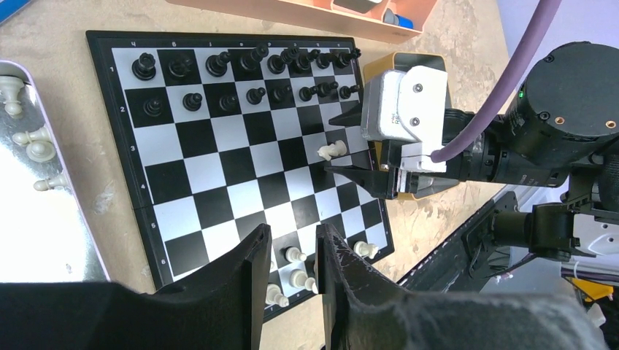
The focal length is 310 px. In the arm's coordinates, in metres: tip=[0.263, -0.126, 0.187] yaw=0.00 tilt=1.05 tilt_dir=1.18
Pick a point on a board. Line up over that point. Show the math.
Board: at (222, 168)
Where the gripper would land: (206, 221)
Gap right in the picture ≈ 0.012 m
Gap up in the picture ≈ 0.048 m
Picture right, in the arm's axes = (cos(yaw), sin(yaw)) = (cos(0.00), sin(0.00)) = (1.000, 0.000)
Picture up, in the arm's axes = (-sin(yaw), cos(yaw)) = (0.000, 1.000)
Move = gap right * picture right + gap up * picture up = 0.012 * (1.000, 0.000) + 0.048 * (0.000, 1.000) = (0.012, 0.048) m
New position = tip + move = (0.263, -0.126) + (0.012, 0.048) = (0.275, -0.078) m
Distance to move = sqrt(0.012^2 + 0.048^2) = 0.049 m
Lined up before the move (within 0.02 m)? 0.049 >= 0.02, so no
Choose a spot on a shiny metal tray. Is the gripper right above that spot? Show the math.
Shiny metal tray: at (48, 248)
Where the gripper would land: (206, 221)
Gap right in the picture ≈ -0.110 m
Gap up in the picture ≈ -0.019 m
Picture right, in the arm's axes = (cos(yaw), sin(yaw)) = (cos(0.00), sin(0.00)) = (1.000, 0.000)
Picture up, in the arm's axes = (-sin(yaw), cos(yaw)) = (0.000, 1.000)
Move = gap right * picture right + gap up * picture up = -0.110 * (1.000, 0.000) + (-0.019) * (0.000, 1.000) = (-0.110, -0.019) m
New position = tip + move = (0.263, -0.126) + (-0.110, -0.019) = (0.153, -0.145) m
Distance to move = sqrt((-0.110)^2 + (-0.019)^2) = 0.112 m
Lined up (within 0.02 m)? 0.112 >= 0.02, so no
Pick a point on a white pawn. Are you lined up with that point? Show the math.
White pawn: at (276, 298)
Where the gripper would land: (206, 221)
Gap right in the picture ≈ 0.062 m
Gap up in the picture ≈ -0.072 m
Picture right, in the arm's axes = (cos(yaw), sin(yaw)) = (cos(0.00), sin(0.00)) = (1.000, 0.000)
Picture up, in the arm's axes = (-sin(yaw), cos(yaw)) = (0.000, 1.000)
Move = gap right * picture right + gap up * picture up = 0.062 * (1.000, 0.000) + (-0.072) * (0.000, 1.000) = (0.062, -0.072) m
New position = tip + move = (0.263, -0.126) + (0.062, -0.072) = (0.325, -0.198) m
Distance to move = sqrt(0.062^2 + (-0.072)^2) = 0.095 m
Lined up (within 0.02 m)? 0.095 >= 0.02, so no
